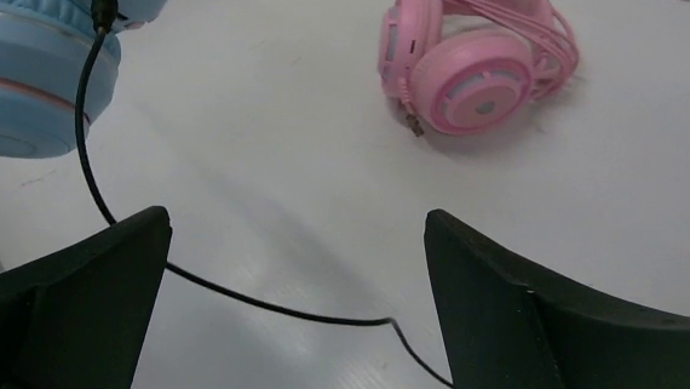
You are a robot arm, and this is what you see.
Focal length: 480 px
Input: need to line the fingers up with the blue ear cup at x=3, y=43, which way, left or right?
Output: left
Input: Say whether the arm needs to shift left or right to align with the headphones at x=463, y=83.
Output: right
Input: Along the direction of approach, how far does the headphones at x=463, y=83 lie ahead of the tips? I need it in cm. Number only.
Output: 21.6
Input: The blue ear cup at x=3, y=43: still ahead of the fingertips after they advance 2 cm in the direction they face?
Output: Yes.
